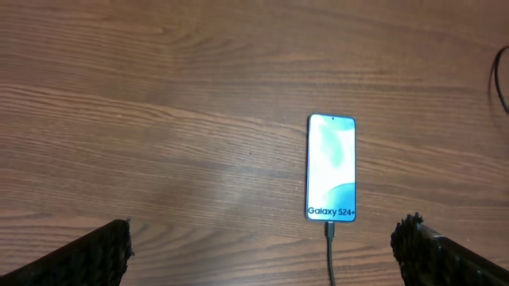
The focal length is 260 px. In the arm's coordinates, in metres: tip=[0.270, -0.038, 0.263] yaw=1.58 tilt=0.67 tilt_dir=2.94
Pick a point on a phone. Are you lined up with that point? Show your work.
Phone: at (331, 206)
Spot straight below the gripper: (220, 206)
Offset right in the image: about 0.158 m
Offset up in the image: about 0.000 m
Image right, in the arm's axes = (cos(yaw), sin(yaw)) = (cos(1.58), sin(1.58)) = (-0.009, 1.000)
Image up, in the arm's axes = (-sin(yaw), cos(yaw)) = (-1.000, -0.009)
Move = offset right * image right + offset up * image up = 0.158 * (-0.009, 1.000) + 0.000 * (-1.000, -0.009) = (-0.001, 0.158) m
New position = tip + move = (0.270, -0.038) + (-0.001, 0.158) = (0.269, 0.120) m
Length of the move = sqrt((-0.001)^2 + 0.158^2) = 0.158 m
Lined up (within 0.02 m)? 0.158 >= 0.02, so no
